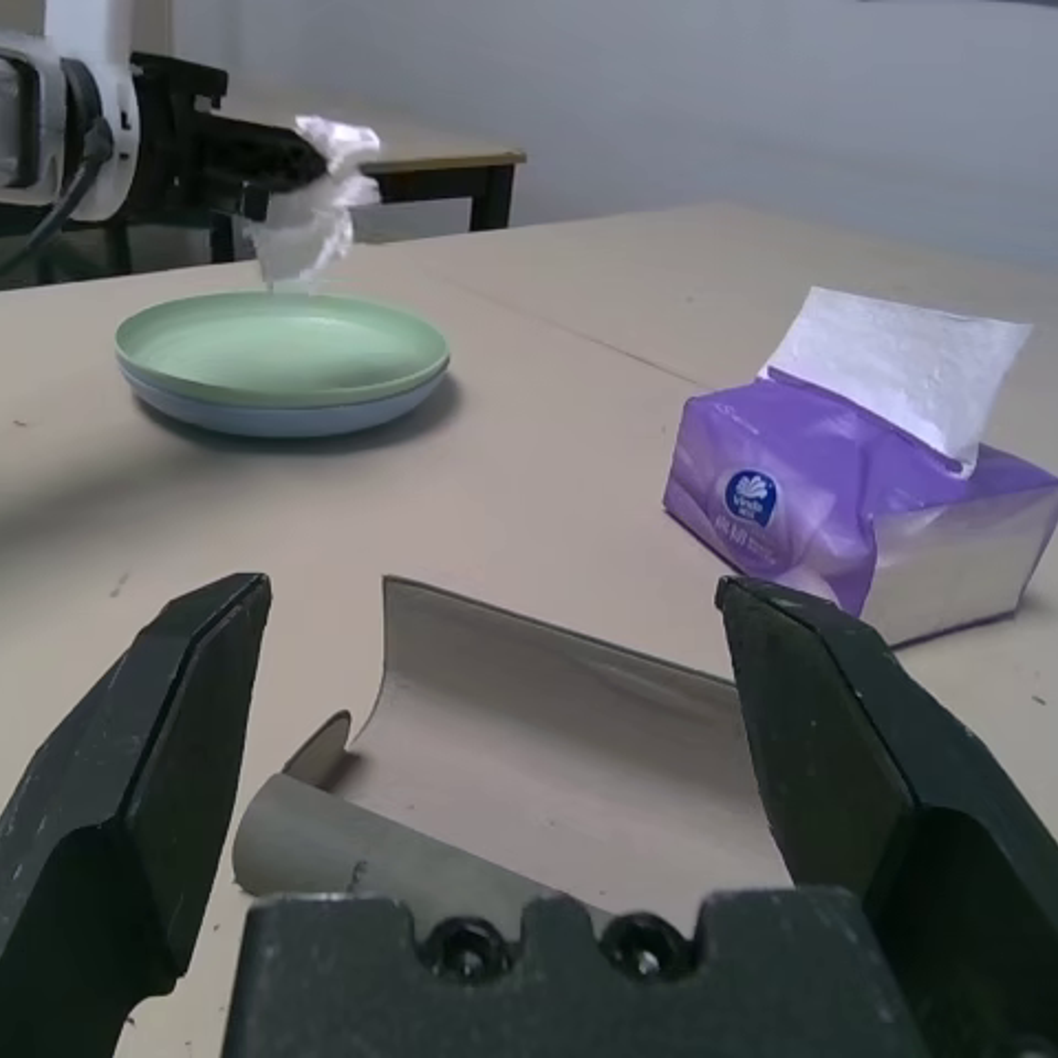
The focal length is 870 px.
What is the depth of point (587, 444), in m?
0.469
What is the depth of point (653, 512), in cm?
40.6
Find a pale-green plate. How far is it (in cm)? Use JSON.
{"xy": [245, 351], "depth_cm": 52.5}
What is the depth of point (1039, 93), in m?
1.156
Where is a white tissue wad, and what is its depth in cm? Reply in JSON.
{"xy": [926, 369], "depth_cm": 32.7}
